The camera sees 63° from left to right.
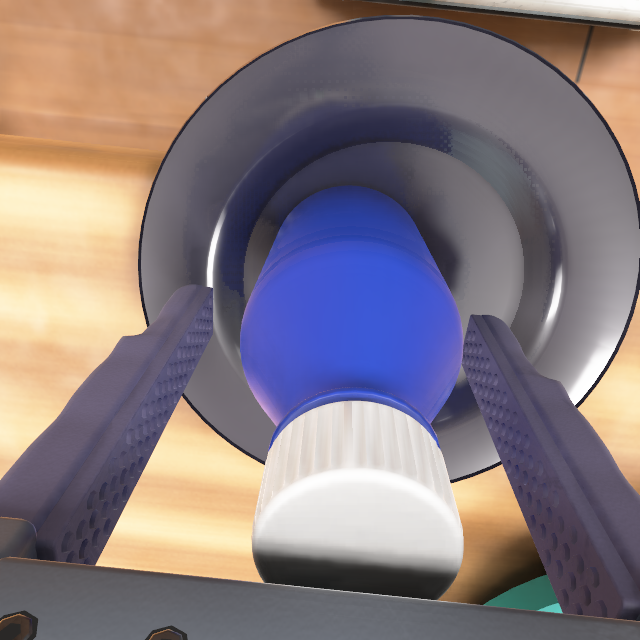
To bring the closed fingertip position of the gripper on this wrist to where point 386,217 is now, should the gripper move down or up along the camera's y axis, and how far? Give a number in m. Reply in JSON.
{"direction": "up", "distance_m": 0.028}

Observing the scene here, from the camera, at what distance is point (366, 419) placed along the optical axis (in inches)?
2.85

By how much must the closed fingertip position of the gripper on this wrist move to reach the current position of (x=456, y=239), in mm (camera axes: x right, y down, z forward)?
(41, -29, 14)

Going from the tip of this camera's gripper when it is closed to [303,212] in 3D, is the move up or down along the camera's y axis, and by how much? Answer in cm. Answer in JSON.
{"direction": "up", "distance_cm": 3.3}

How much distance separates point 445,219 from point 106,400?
0.125 meters

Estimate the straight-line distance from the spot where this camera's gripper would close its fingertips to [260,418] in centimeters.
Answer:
6.0

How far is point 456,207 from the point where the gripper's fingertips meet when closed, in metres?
0.057

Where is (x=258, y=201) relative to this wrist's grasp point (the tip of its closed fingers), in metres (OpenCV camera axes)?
(-0.027, -0.041, 0.008)

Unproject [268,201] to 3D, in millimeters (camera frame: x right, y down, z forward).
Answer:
(-18, -40, 179)

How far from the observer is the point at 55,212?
0.620ft

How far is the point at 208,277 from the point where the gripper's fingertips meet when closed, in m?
0.050

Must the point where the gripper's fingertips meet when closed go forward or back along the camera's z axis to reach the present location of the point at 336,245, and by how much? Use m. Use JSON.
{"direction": "back", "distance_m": 0.058}

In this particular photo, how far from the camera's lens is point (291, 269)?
0.109 meters

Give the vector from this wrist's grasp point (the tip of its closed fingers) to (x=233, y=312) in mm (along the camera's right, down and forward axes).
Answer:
(-38, -4, 24)

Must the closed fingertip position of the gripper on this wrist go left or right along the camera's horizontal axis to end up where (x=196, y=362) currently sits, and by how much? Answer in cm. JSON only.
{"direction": "left", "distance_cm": 4.2}

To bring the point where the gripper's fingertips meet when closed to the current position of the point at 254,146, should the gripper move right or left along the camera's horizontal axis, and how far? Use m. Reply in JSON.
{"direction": "left", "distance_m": 0.027}

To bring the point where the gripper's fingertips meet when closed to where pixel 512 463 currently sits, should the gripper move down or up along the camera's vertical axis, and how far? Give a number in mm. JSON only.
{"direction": "down", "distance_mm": 31}

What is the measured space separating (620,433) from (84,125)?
3.037ft

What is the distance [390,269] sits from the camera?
0.106 meters
